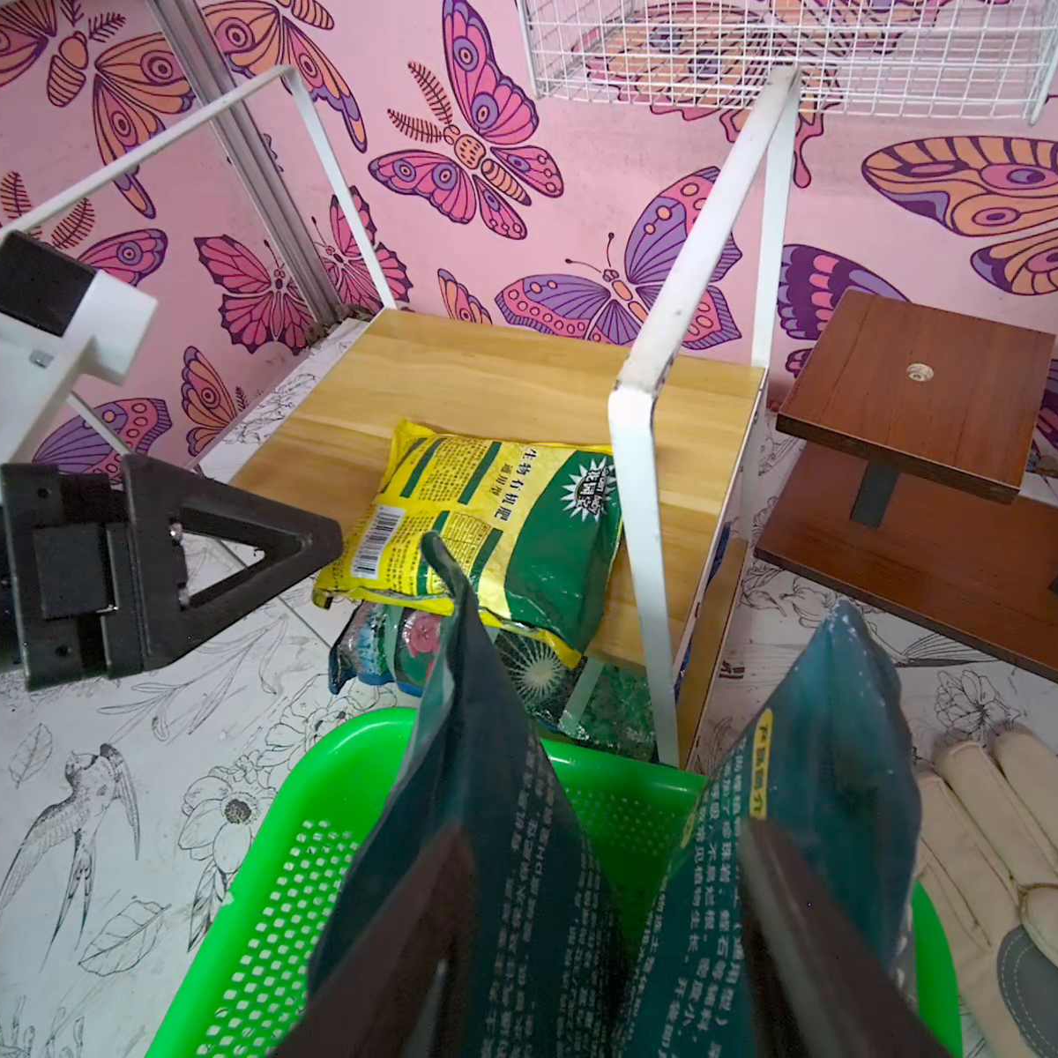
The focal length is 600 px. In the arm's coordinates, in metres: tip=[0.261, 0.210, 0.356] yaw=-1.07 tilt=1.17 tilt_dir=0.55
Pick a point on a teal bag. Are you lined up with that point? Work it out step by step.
Teal bag: at (814, 769)
Going straight down, the gripper lands at: (652, 951)
Offset right in the picture ≈ 0.045 m
Offset up in the picture ≈ 0.030 m
Picture right, in the arm's axes = (cos(yaw), sin(yaw)) = (cos(-1.07), sin(-1.07)) = (0.480, -0.877)
Picture up, in the arm's axes = (-sin(yaw), cos(yaw)) = (0.877, 0.480)
Move = offset right × picture right + offset up × picture up = 0.045 × (0.480, -0.877) + 0.030 × (0.877, 0.480) = (0.048, -0.025) m
New position = tip + move = (0.261, 0.210) + (0.048, -0.025) = (0.309, 0.185) m
Length of the move = √(0.048² + (-0.025)²) = 0.054 m
Lined up (within 0.02 m)? 0.054 ≥ 0.02, so no
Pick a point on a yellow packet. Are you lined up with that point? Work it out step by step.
Yellow packet: at (520, 509)
Going straight down, the gripper lands at: (652, 951)
Offset right in the picture ≈ -0.057 m
Offset up in the picture ≈ 0.166 m
Picture right, in the arm's axes = (cos(yaw), sin(yaw)) = (cos(-1.07), sin(-1.07)) = (0.480, -0.877)
Picture up, in the arm's axes = (-sin(yaw), cos(yaw)) = (0.877, 0.480)
Move = offset right × picture right + offset up × picture up = -0.057 × (0.480, -0.877) + 0.166 × (0.877, 0.480) = (0.118, 0.130) m
New position = tip + move = (0.261, 0.210) + (0.118, 0.130) = (0.379, 0.340) m
Length of the move = √(0.118² + 0.130²) = 0.176 m
Lined up (within 0.02 m)? 0.176 ≥ 0.02, so no
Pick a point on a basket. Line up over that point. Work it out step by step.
Basket: at (238, 1004)
Going straight down, the gripper lands at: (652, 951)
Offset right in the picture ≈ -0.233 m
Offset up in the picture ≈ -0.005 m
Picture right, in the arm's axes = (cos(yaw), sin(yaw)) = (cos(-1.07), sin(-1.07)) = (0.480, -0.877)
Picture up, in the arm's axes = (-sin(yaw), cos(yaw)) = (0.877, 0.480)
Move = offset right × picture right + offset up × picture up = -0.233 × (0.480, -0.877) + (-0.005) × (0.877, 0.480) = (-0.116, 0.202) m
New position = tip + move = (0.261, 0.210) + (-0.116, 0.202) = (0.145, 0.412) m
Length of the move = √((-0.116)² + 0.202²) = 0.233 m
Lined up to begin with (within 0.02 m)? 0.233 ≥ 0.02, so no
